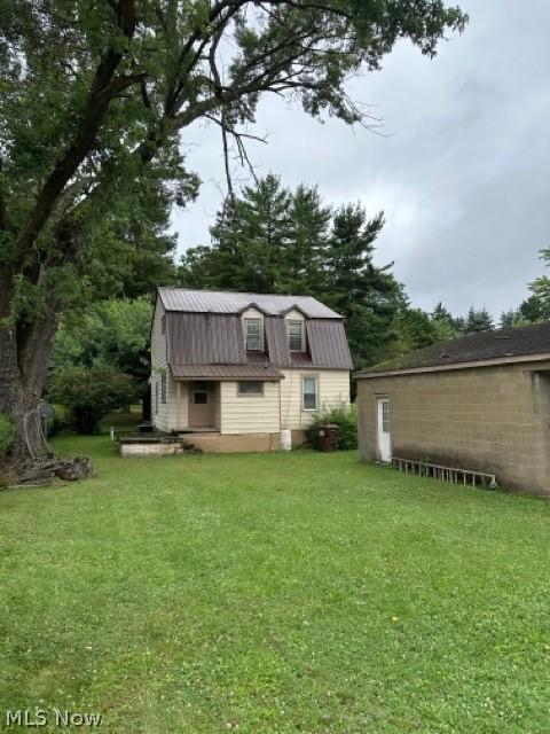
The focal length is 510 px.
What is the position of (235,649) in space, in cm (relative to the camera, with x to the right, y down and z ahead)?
(-28, 200, 358)

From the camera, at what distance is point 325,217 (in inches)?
1452

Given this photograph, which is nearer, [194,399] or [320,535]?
[320,535]

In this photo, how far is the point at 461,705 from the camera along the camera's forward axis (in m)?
2.90

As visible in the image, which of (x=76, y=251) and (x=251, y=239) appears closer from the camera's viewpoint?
(x=76, y=251)

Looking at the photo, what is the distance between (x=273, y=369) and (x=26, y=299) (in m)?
10.6

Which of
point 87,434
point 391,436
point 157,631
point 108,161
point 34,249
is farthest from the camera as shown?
point 87,434

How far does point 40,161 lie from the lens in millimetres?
7480

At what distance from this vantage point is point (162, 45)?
717cm

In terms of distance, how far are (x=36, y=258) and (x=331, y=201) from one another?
30.1m

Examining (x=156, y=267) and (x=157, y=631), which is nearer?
(x=157, y=631)

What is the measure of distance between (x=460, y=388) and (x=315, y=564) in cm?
705

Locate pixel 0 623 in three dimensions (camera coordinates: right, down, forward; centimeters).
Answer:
(-219, 204, 404)

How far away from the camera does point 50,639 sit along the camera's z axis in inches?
149

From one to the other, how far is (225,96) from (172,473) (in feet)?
31.7

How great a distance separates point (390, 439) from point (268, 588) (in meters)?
9.87

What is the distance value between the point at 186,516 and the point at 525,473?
6.29 m

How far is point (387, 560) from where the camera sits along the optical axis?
556 centimetres

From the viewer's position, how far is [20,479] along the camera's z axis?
36.4 feet

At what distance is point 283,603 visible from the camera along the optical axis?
14.4ft

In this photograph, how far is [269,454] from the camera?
17.6 meters

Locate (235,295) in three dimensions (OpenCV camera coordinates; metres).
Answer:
(-1.70, -3.08, 21.81)

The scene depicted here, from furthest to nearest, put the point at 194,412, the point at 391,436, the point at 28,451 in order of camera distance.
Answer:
the point at 194,412 → the point at 391,436 → the point at 28,451
